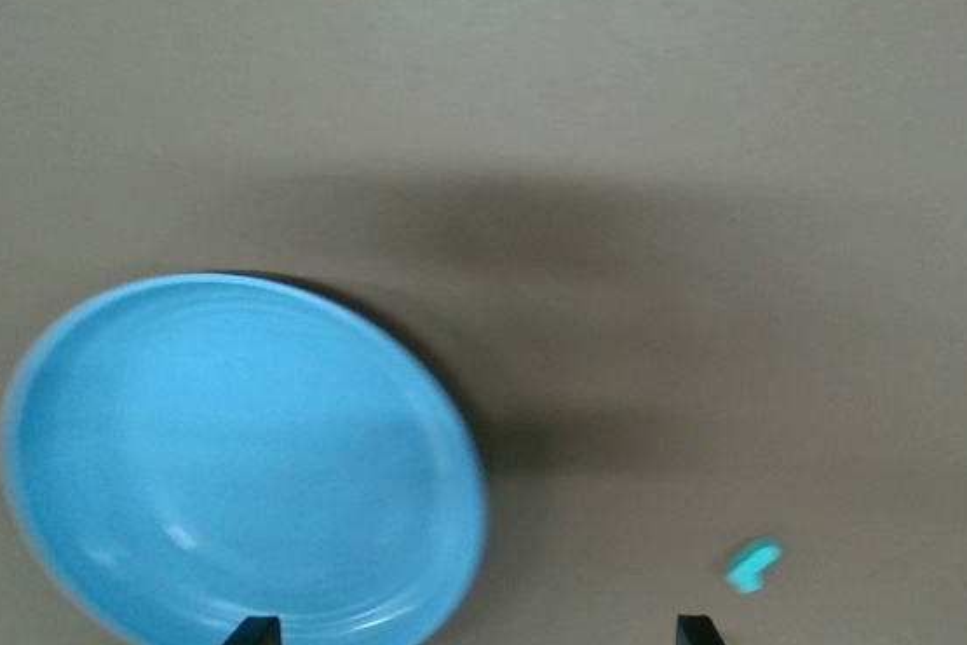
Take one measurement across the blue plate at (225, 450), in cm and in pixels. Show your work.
Physical size ≈ 19.8 cm
Edge pixels: (1, 441), (484, 509)
Size in the image = sqrt((484 - 1)^2 + (509 - 441)^2) = 488 px
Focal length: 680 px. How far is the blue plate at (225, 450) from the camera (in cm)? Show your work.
Depth = focal length * physical size / size in the image = 680 * 19.8 / 488 = 27.6 cm
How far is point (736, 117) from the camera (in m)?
0.245
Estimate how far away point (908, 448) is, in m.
0.296
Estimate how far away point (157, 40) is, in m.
0.239
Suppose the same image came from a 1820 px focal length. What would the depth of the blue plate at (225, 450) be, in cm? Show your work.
Depth = focal length * physical size / size in the image = 1820 * 19.8 / 488 = 73.8 cm
